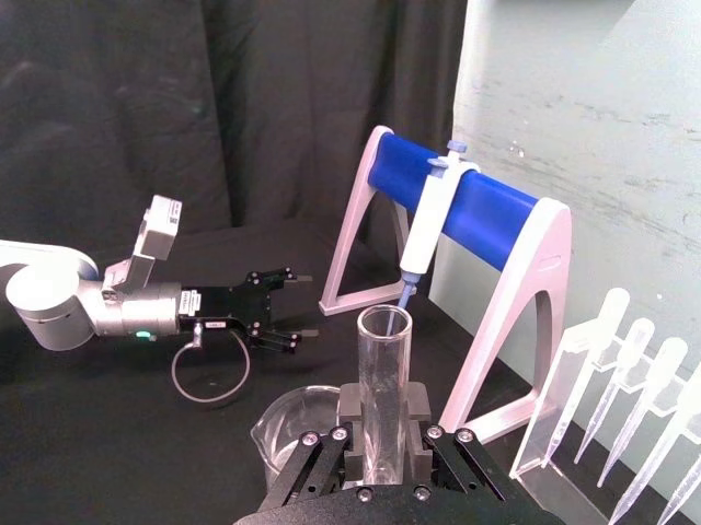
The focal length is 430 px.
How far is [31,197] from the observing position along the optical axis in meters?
0.71

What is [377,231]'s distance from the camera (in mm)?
1034

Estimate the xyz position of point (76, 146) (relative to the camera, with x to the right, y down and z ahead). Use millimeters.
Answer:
(-449, -194, 702)

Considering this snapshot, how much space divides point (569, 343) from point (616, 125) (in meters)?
0.48

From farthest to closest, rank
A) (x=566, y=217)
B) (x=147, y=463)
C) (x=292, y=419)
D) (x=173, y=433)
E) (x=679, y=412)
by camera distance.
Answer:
(x=173, y=433)
(x=147, y=463)
(x=292, y=419)
(x=566, y=217)
(x=679, y=412)

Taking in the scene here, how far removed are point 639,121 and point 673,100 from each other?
1.91 inches

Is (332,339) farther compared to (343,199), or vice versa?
(343,199)

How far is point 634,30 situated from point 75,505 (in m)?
0.88

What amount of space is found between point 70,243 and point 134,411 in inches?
17.42

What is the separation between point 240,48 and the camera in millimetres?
747

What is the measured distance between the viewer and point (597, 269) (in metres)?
0.74

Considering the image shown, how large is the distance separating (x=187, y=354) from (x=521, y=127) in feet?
2.30

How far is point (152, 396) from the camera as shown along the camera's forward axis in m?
0.50

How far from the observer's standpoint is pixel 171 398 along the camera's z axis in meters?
0.50

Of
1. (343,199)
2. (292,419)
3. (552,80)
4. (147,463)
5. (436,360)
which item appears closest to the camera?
(292,419)

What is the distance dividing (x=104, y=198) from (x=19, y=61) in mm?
230

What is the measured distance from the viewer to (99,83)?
26.53 inches

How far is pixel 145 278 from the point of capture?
1.316ft

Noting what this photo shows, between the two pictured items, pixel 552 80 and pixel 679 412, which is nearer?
pixel 679 412

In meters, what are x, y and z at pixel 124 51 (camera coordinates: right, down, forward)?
(-0.352, -0.332, 0.668)

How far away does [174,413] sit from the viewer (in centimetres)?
48.1

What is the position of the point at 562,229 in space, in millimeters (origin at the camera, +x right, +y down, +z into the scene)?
(173, -28, 350)

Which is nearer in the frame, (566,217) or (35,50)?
(566,217)
